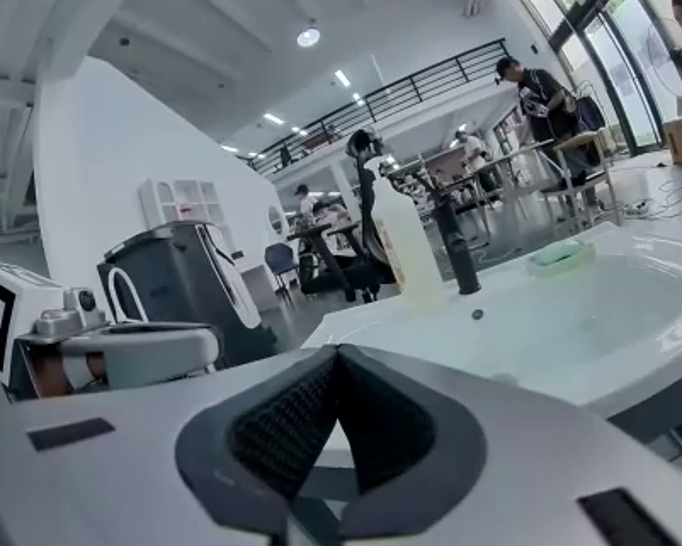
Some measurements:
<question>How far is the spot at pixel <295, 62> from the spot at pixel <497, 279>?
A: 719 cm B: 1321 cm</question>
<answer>A</answer>
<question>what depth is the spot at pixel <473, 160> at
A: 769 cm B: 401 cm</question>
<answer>B</answer>
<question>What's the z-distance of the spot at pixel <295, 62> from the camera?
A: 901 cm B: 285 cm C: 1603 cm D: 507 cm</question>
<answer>D</answer>
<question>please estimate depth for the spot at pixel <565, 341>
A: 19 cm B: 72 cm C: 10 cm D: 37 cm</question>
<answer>D</answer>
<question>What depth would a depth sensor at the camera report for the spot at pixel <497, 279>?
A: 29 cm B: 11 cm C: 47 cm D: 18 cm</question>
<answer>C</answer>
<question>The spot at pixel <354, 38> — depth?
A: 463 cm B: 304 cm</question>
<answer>A</answer>
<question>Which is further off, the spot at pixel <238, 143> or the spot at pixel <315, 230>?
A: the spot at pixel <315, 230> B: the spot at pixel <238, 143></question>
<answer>B</answer>
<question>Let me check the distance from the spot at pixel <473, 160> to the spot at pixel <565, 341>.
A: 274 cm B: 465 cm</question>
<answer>B</answer>
